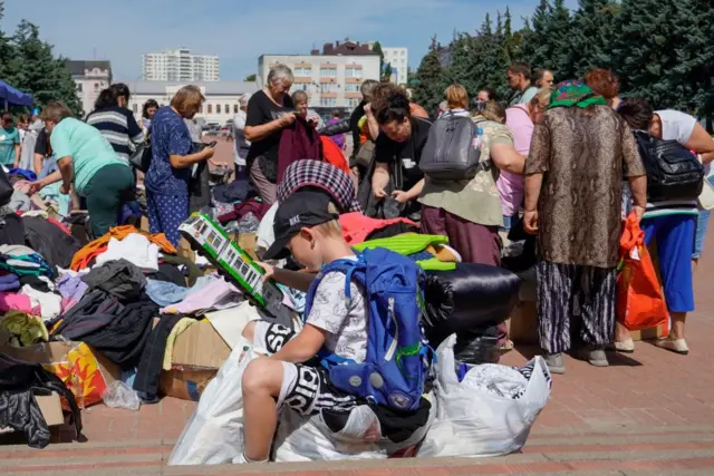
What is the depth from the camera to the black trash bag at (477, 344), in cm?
528.9
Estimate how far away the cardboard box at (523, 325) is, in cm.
659.4
